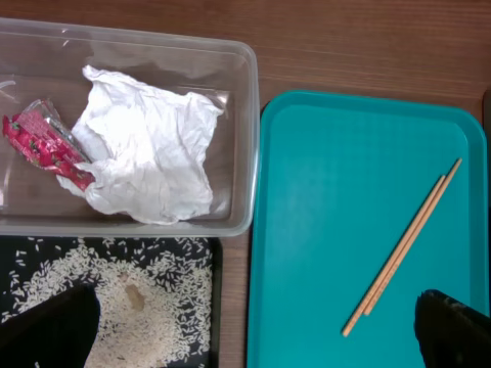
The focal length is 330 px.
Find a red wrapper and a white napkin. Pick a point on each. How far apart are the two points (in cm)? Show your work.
Red wrapper: pixel (38, 136), depth ≈ 34.3 cm
White napkin: pixel (142, 131), depth ≈ 37.3 cm
Difference across the image ≈ 9.9 cm
Depth difference = 37.3 - 34.3 = 3.0 cm
Straight-line distance = √(difference across the image² + depth difference²) = √(9.9² + 3.0²) = 10.3 cm
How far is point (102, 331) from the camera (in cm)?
36.0
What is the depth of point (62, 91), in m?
0.383
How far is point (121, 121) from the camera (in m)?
0.368
